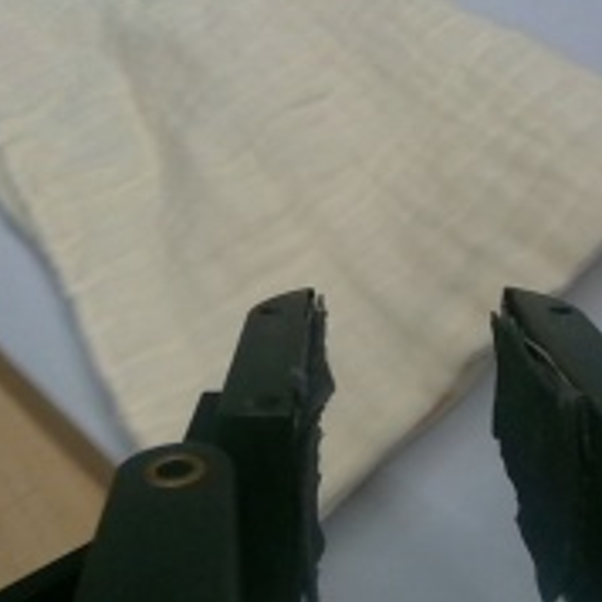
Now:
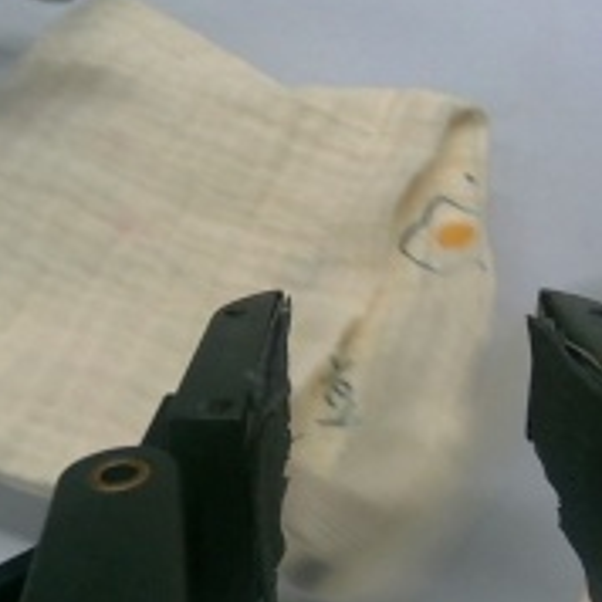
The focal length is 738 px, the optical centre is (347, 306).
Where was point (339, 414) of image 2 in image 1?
moved
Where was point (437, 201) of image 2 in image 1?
moved
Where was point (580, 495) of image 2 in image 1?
on the gripper
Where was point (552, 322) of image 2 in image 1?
on the gripper
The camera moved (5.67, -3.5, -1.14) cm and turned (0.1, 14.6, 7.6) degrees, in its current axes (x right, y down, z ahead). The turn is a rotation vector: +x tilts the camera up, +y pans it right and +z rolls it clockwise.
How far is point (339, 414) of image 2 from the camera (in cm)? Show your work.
Match in image 1: it moved, so can't triangulate
Depth ≈ 16.3 cm
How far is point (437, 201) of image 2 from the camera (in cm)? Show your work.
Match in image 1: it moved, so can't triangulate
Depth ≈ 19.8 cm
